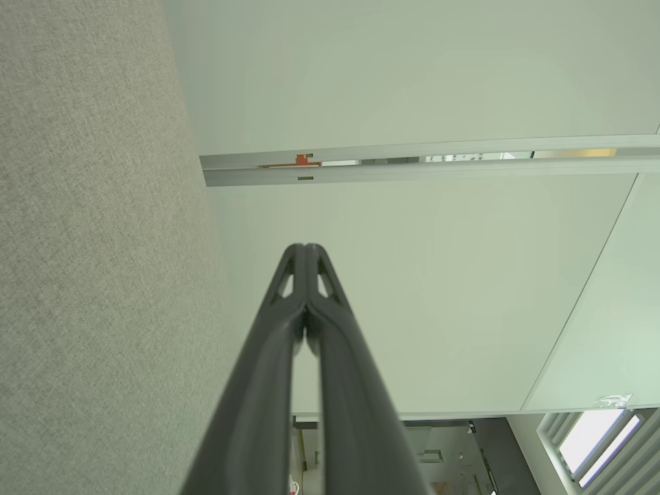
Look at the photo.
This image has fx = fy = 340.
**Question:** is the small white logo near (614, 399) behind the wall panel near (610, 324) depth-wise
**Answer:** yep

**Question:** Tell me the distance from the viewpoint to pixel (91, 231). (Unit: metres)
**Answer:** 0.196

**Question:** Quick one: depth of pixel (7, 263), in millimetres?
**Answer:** 141

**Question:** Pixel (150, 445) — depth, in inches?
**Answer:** 10.2

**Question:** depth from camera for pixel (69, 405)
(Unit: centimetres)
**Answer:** 17.9

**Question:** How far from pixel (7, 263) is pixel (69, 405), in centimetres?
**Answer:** 9.3

